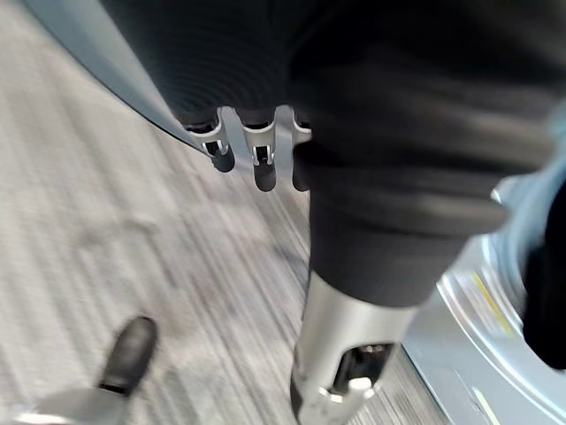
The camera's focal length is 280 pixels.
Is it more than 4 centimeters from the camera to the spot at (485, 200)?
yes

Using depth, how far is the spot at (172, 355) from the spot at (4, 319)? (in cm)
about 23 centimeters

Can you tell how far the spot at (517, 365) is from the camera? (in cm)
about 36 centimeters

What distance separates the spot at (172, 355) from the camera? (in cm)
about 45 centimeters

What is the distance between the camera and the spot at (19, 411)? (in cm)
about 36 centimeters

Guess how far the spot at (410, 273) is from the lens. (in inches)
about 3 inches

